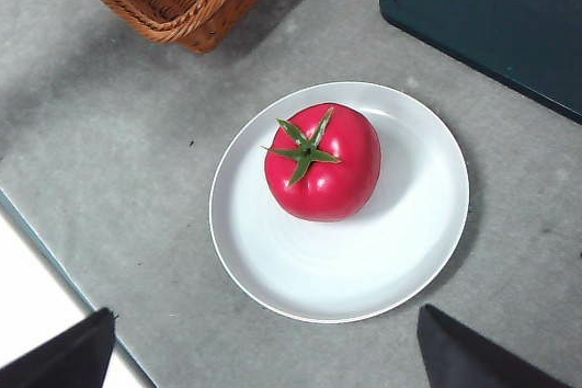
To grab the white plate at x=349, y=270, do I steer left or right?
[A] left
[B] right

B

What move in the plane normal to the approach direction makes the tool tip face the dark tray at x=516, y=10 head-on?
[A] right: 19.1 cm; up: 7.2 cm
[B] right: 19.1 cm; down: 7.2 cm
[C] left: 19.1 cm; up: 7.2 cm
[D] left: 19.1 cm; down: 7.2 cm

A

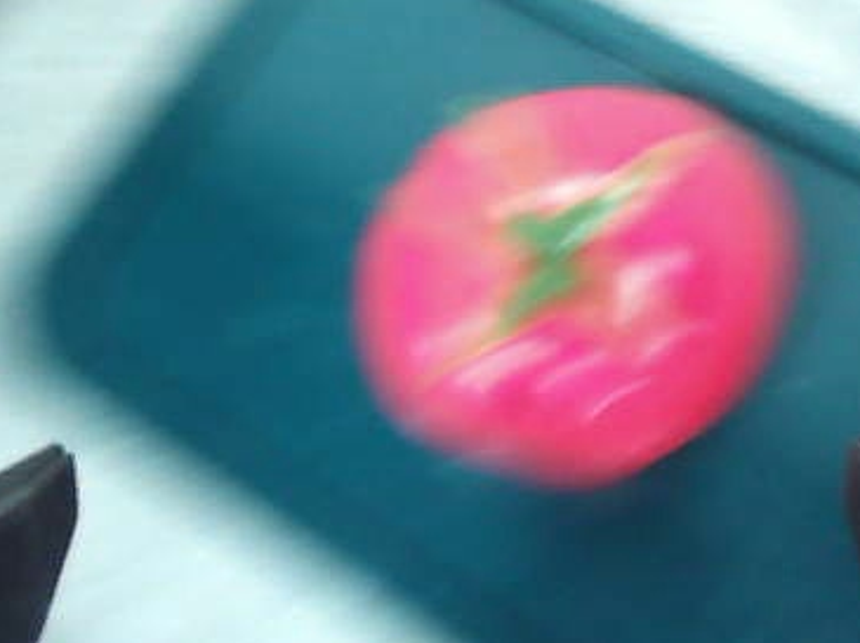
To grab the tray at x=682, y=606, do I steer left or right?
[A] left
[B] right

B

